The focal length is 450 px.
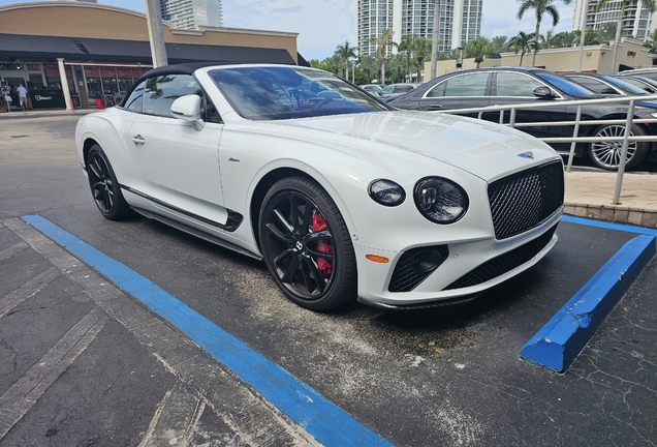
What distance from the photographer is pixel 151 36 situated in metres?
11.4

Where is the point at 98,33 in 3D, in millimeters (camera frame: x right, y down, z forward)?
(-14094, -11623, 27875)

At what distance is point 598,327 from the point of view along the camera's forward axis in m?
2.45

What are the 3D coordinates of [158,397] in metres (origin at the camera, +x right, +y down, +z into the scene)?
(-0.76, 0.78, 2.03)

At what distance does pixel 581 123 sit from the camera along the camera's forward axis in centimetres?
563

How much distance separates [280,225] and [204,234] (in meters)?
0.97

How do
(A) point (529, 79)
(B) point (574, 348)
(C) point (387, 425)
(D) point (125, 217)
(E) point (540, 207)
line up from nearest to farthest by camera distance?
(C) point (387, 425) → (B) point (574, 348) → (E) point (540, 207) → (D) point (125, 217) → (A) point (529, 79)

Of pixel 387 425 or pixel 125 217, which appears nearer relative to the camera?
pixel 387 425

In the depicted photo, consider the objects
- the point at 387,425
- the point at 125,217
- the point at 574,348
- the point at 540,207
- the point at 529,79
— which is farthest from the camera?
the point at 529,79

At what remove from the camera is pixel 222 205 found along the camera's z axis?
124 inches

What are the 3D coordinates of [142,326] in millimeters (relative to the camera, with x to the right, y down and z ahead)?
(-1073, 591, 2615)

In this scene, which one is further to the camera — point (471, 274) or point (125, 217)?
point (125, 217)

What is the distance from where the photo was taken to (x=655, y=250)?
3316mm

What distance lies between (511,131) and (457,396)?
1923 mm

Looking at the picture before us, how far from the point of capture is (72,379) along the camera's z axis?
218 centimetres

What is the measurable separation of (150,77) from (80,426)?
3.30 m

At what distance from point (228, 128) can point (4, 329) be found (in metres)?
1.80

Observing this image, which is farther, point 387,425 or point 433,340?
point 433,340

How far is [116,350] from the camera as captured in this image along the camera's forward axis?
240cm

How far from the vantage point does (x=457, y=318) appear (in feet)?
8.65

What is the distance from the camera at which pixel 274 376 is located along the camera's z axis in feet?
7.04

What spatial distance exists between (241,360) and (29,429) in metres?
0.90

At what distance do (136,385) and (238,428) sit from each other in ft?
1.98
